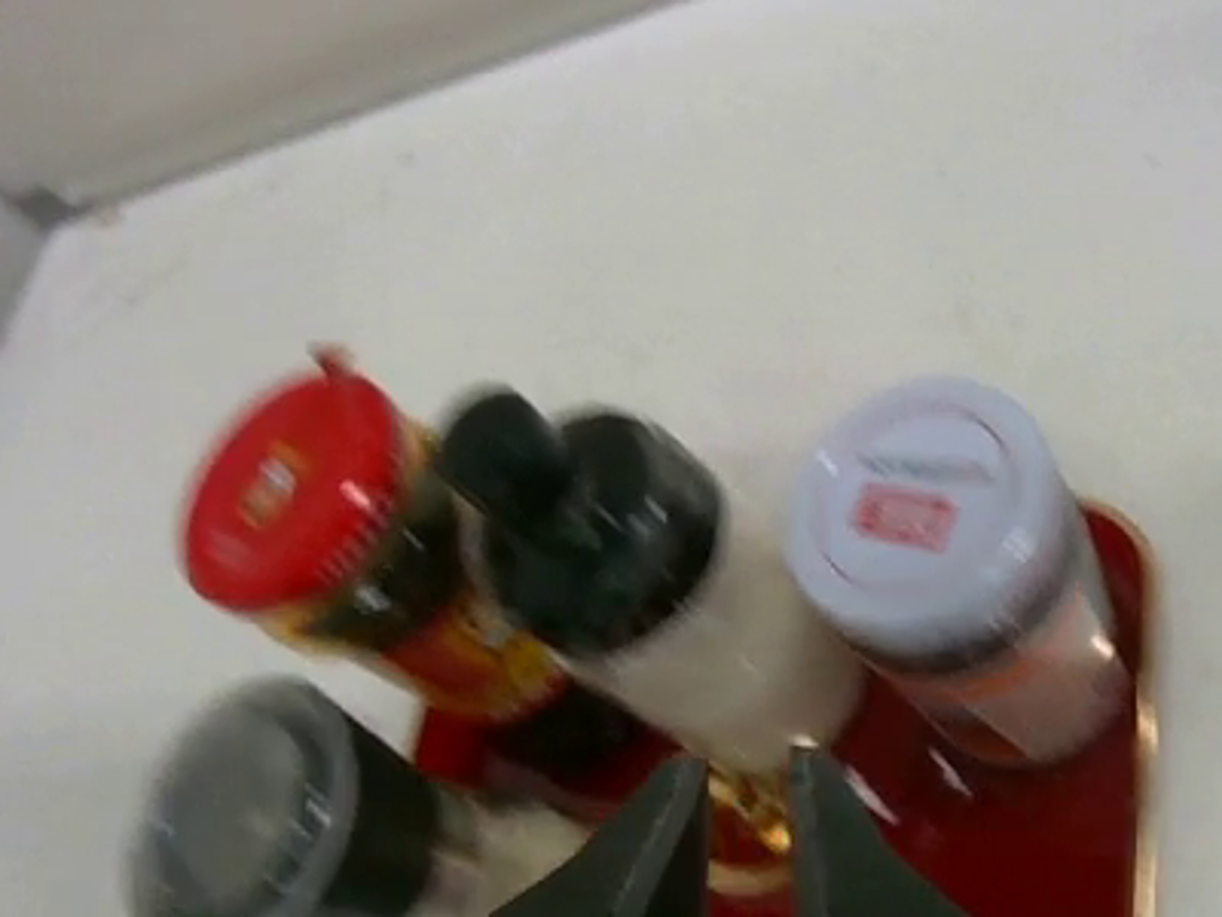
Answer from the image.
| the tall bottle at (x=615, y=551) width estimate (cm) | 5 |
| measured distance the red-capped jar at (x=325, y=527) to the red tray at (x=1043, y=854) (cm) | 19 |
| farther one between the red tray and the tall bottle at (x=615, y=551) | red tray |
